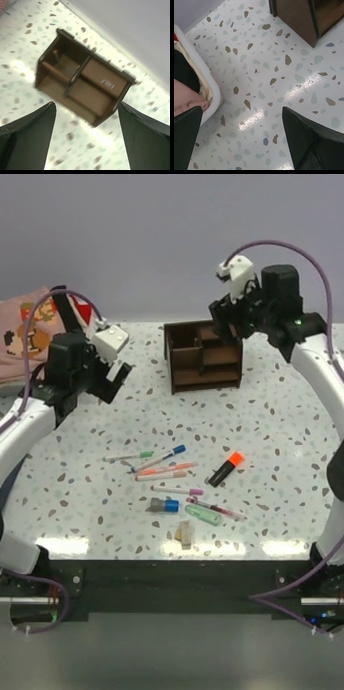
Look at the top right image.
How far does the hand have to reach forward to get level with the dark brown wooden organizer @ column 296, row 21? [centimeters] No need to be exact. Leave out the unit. 20
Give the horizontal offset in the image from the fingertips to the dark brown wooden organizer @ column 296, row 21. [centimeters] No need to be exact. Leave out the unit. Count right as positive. 11
